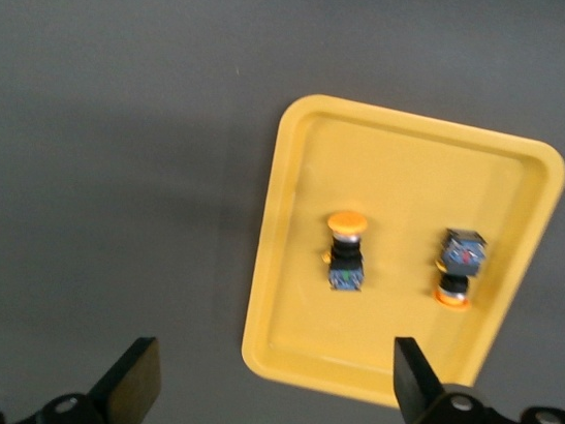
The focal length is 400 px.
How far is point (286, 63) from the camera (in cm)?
38.0
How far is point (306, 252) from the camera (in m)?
0.445
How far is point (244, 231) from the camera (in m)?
0.446
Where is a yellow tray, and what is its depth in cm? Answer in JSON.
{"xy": [421, 175], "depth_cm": 40.3}
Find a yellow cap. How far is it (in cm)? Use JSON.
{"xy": [346, 223], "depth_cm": 39.9}
